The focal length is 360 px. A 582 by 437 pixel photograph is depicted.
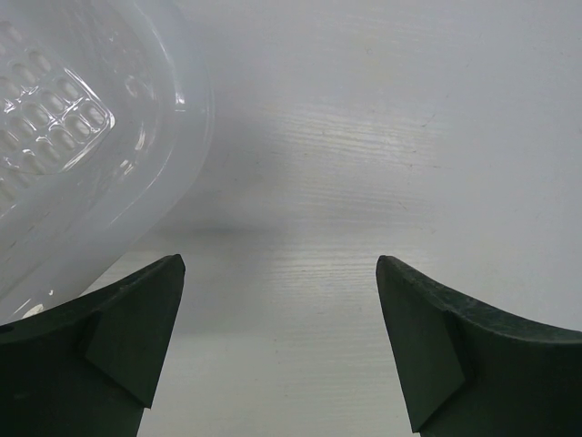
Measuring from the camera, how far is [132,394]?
0.102 meters

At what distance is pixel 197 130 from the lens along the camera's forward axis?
0.190 metres

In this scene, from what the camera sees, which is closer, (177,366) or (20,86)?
(20,86)

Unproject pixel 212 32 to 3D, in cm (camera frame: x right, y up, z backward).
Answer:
(-4.2, 9.8, -18.1)

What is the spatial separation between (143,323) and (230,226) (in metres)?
0.100

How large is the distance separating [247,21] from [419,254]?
174 mm

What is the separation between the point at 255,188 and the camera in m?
0.204

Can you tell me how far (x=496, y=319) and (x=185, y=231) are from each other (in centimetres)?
16.1

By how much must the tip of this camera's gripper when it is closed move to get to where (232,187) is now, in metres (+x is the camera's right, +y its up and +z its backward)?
(-0.029, 0.037, -0.051)

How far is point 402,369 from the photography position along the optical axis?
0.118 m

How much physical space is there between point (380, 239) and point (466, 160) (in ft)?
0.253

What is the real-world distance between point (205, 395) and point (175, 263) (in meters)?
0.126

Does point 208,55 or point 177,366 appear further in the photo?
point 177,366

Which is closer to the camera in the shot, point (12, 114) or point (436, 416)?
point (436, 416)

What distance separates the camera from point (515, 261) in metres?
0.257

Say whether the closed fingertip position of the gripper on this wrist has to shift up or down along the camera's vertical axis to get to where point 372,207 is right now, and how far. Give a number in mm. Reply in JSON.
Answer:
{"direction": "up", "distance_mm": 27}

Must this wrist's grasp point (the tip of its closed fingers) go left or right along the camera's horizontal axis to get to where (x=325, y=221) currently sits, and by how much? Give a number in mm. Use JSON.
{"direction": "right", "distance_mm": 25}

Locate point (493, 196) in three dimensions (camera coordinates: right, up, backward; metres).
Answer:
(0.136, 0.019, -0.241)

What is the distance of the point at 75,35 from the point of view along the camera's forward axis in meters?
0.160

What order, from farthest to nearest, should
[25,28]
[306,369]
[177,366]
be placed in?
[306,369] > [177,366] > [25,28]

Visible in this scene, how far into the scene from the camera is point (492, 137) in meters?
0.231

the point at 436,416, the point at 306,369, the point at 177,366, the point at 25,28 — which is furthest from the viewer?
the point at 306,369

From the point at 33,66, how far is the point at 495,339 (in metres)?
0.211

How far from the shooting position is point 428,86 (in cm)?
21.4

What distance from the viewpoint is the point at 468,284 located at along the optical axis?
25.1cm

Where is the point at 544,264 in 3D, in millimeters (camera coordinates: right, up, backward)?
(188, -31, -263)

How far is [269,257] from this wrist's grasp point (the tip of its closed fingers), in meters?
0.065
